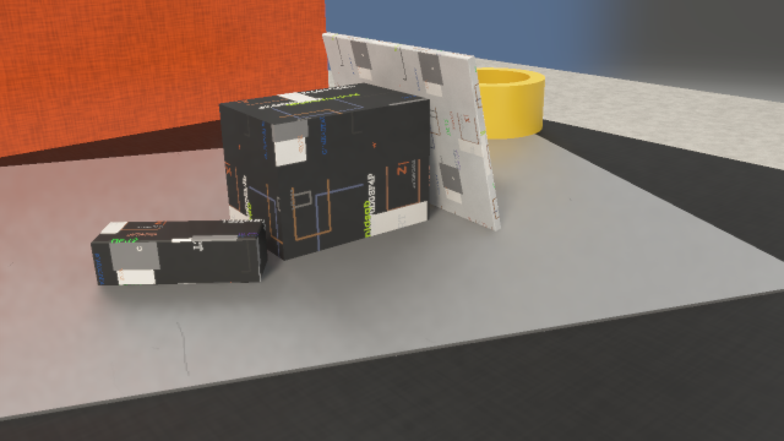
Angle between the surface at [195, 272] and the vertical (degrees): 0
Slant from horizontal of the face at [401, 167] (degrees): 90
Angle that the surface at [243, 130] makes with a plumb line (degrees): 0
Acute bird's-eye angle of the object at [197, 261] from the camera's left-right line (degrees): 1
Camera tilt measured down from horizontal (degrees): 21
